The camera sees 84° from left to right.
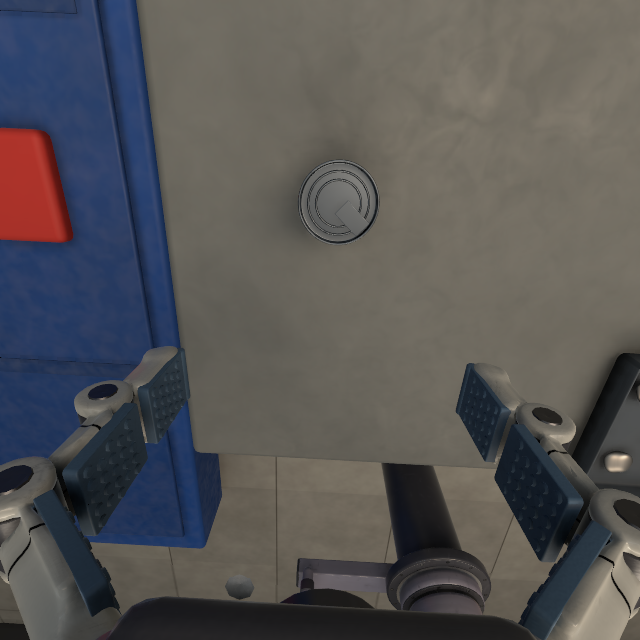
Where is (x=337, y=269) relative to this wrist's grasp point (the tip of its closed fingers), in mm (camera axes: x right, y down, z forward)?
(19, -81, 269)

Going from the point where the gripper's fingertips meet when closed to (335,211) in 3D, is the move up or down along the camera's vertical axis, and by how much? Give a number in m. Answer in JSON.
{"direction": "up", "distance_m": 0.106}

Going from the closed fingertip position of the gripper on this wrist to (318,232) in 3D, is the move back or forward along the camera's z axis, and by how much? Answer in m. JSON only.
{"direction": "forward", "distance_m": 0.138}

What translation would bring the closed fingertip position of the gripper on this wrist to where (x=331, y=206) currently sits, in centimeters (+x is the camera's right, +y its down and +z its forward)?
(0.7, -11.0, 13.0)

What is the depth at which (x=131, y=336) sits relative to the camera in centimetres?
104.0

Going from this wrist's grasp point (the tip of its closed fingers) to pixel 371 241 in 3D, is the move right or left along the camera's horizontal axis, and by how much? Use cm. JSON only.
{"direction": "right", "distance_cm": 5.6}

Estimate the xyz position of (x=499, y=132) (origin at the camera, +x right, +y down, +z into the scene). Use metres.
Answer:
(0.177, -0.185, 0.347)

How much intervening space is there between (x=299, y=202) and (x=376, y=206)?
5.8 cm

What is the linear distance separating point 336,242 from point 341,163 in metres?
0.06

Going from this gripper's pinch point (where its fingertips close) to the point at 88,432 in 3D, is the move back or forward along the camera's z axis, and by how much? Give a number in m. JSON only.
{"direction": "back", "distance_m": 0.048}

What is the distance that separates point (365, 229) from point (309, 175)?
58 mm

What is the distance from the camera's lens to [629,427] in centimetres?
48.1

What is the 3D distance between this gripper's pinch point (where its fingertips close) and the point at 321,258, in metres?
0.28

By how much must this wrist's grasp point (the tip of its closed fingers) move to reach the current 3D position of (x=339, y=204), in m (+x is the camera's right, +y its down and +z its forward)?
(0.013, -0.111, 0.129)

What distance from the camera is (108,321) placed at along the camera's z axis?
40.24 inches

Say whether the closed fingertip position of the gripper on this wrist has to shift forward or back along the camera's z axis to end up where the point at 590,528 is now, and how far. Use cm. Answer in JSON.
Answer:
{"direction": "back", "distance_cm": 6.6}

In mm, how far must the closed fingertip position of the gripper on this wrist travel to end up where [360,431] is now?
391

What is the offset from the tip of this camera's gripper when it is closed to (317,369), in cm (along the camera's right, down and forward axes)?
(-0.5, 4.2, 32.4)

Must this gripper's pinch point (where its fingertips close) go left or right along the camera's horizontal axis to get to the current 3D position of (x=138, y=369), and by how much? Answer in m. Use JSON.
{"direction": "left", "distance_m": 0.063}

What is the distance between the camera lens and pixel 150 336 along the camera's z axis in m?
1.04
